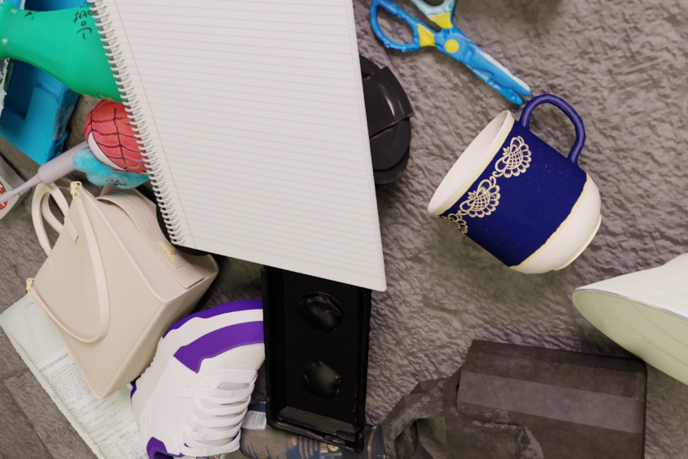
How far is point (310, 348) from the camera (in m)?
0.607
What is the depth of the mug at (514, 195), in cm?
50.2
